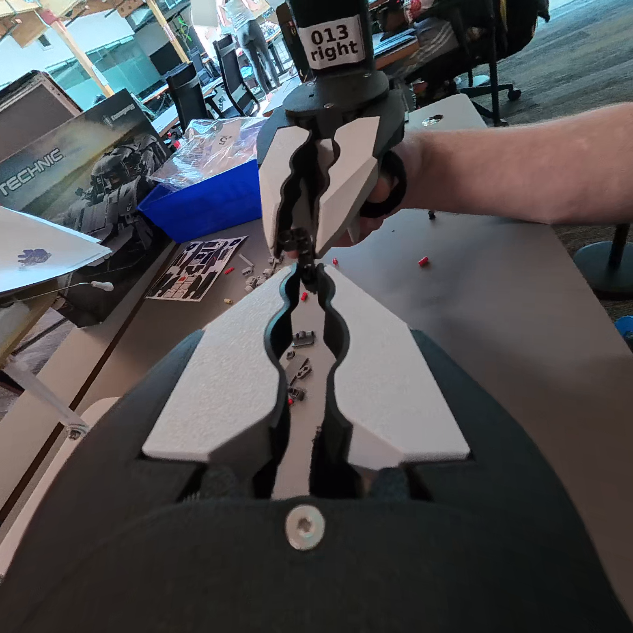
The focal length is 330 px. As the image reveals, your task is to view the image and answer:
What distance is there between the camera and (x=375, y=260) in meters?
0.382

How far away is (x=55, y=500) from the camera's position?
5.7cm

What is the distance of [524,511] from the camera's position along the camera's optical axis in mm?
57

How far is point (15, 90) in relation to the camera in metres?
0.676

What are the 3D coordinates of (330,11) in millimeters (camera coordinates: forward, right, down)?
(187, 8, -185)

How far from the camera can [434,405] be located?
2.93 inches

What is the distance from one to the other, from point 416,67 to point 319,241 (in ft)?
6.566

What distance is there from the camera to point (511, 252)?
31.0 centimetres

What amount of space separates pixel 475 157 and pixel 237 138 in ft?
1.601

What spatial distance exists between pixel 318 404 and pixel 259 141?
8.34 inches

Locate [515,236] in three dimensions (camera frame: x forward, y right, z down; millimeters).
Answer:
(319, 193, -80)

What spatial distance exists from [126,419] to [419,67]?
2.129 metres

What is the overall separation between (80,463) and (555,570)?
81 millimetres

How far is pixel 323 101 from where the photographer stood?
207 millimetres

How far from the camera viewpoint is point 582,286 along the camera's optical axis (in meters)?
0.262

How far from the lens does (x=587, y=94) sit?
1762 mm

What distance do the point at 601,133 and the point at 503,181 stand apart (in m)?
0.074

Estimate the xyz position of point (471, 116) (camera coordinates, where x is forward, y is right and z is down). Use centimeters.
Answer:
(51.2, 24.6, -32.2)
